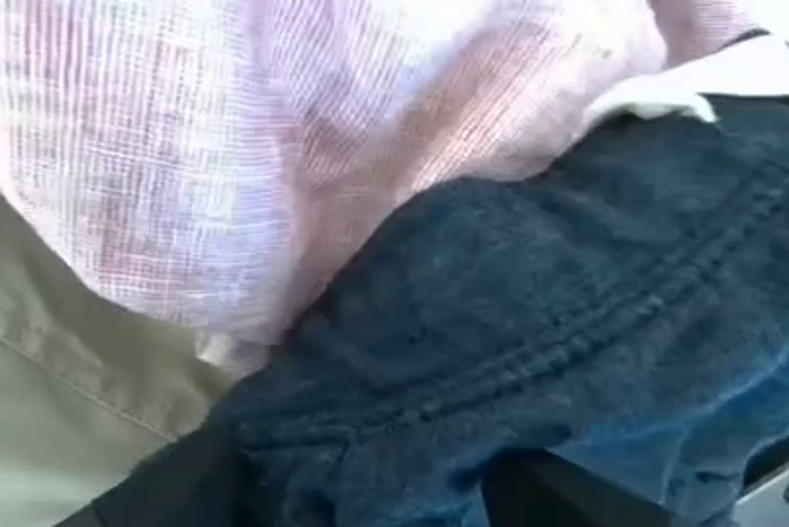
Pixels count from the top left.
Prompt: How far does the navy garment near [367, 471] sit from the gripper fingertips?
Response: 15 millimeters

